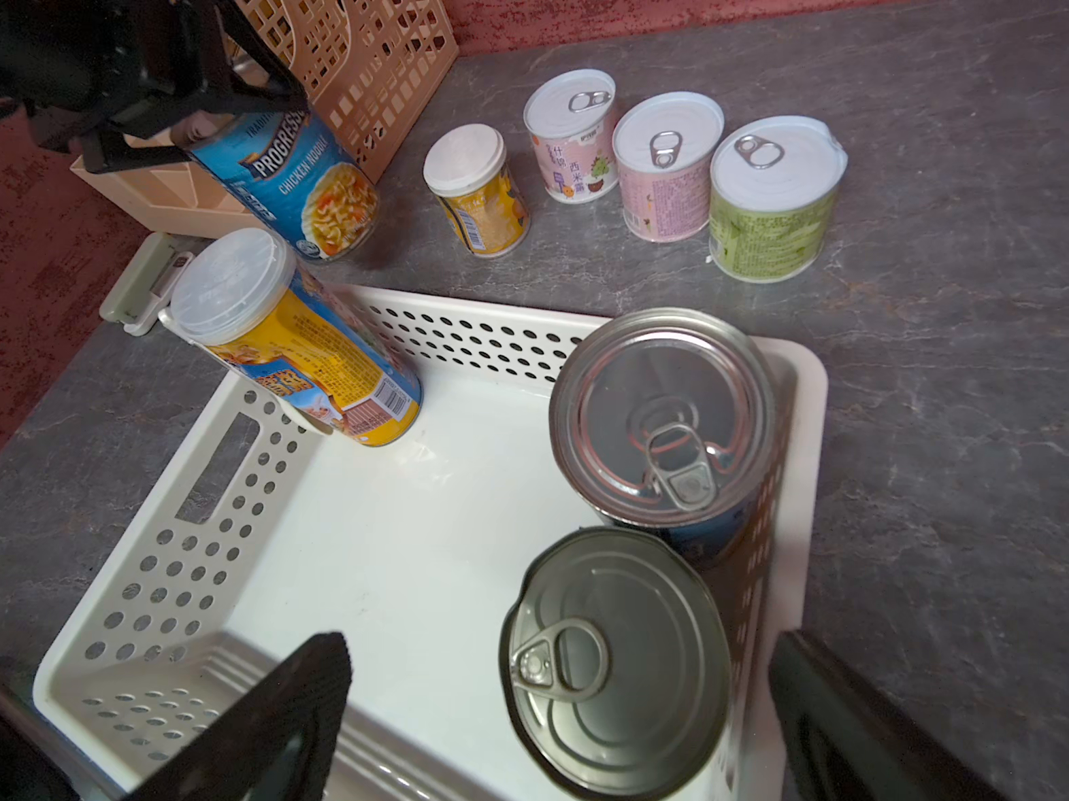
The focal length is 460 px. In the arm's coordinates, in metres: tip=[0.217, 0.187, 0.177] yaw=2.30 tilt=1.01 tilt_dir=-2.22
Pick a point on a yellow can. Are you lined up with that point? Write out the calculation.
Yellow can: at (249, 304)
Where the gripper would land if lowered straight down: (609, 669)
Gap right in the picture ~ -0.161 m
Gap up in the picture ~ 0.144 m
Picture right, in the arm's axes = (cos(yaw), sin(yaw)) = (cos(2.30), sin(2.30)) = (-0.666, 0.746)
Picture up, in the arm's axes = (-sin(yaw), cos(yaw)) = (-0.746, -0.666)
Move = gap right * picture right + gap up * picture up = -0.161 * (-0.666, 0.746) + 0.144 * (-0.746, -0.666) = (0.000, -0.216) m
Goal = tip + move = (0.217, 0.187) + (0.000, -0.216) = (0.217, -0.029) m
Length of the move = sqrt(0.000**2 + (-0.216)**2) = 0.216 m
Lined up (within 0.02 m)? 0.216 >= 0.02, so no
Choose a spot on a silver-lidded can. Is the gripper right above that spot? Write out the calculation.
Silver-lidded can: at (662, 398)
Where the gripper would land if lowered straight down: (609, 669)
Gap right in the picture ~ 0.026 m
Gap up in the picture ~ 0.086 m
Picture right, in the arm's axes = (cos(yaw), sin(yaw)) = (cos(2.30), sin(2.30)) = (-0.666, 0.746)
Picture up, in the arm's axes = (-sin(yaw), cos(yaw)) = (-0.746, -0.666)
Move = gap right * picture right + gap up * picture up = 0.026 * (-0.666, 0.746) + 0.086 * (-0.746, -0.666) = (-0.081, -0.038) m
Goal = tip + move = (0.217, 0.187) + (-0.081, -0.038) = (0.136, 0.149) m
Length of the move = sqrt((-0.081)**2 + (-0.038)**2) = 0.089 m
Lined up (within 0.02 m)? 0.089 >= 0.02, so no
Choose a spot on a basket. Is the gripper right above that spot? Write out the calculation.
Basket: at (276, 542)
Where the gripper would land if lowered straight down: (609, 669)
Gap right in the picture ~ -0.255 m
Gap up in the picture ~ 0.076 m
Picture right, in the arm's axes = (cos(yaw), sin(yaw)) = (cos(2.30), sin(2.30)) = (-0.666, 0.746)
Picture up, in the arm's axes = (-sin(yaw), cos(yaw)) = (-0.746, -0.666)
Move = gap right * picture right + gap up * picture up = -0.255 * (-0.666, 0.746) + 0.076 * (-0.746, -0.666) = (0.113, -0.241) m
Goal = tip + move = (0.217, 0.187) + (0.113, -0.241) = (0.330, -0.054) m
Length of the move = sqrt(0.113**2 + (-0.241)**2) = 0.266 m
Lined up (within 0.02 m)? 0.266 >= 0.02, so no
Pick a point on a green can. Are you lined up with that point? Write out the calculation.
Green can: at (780, 162)
Where the gripper would land if lowered straight down: (609, 669)
Gap right in the picture ~ 0.111 m
Gap up in the picture ~ 0.253 m
Picture right, in the arm's axes = (cos(yaw), sin(yaw)) = (cos(2.30), sin(2.30)) = (-0.666, 0.746)
Picture up, in the arm's axes = (-sin(yaw), cos(yaw)) = (-0.746, -0.666)
Move = gap right * picture right + gap up * picture up = 0.111 * (-0.666, 0.746) + 0.253 * (-0.746, -0.666) = (-0.263, -0.086) m
Goal = tip + move = (0.217, 0.187) + (-0.263, -0.086) = (-0.046, 0.101) m
Length of the move = sqrt((-0.263)**2 + (-0.086)**2) = 0.277 m
Lined up (within 0.02 m)? 0.277 >= 0.02, so no
